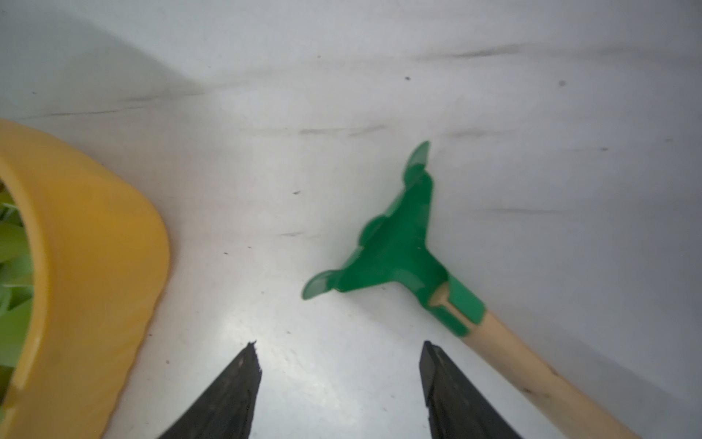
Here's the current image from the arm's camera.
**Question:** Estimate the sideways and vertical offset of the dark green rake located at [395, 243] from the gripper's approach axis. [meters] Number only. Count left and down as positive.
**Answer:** [-0.026, -0.024]

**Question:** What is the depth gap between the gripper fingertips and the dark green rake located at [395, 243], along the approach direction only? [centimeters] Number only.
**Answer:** 4.1

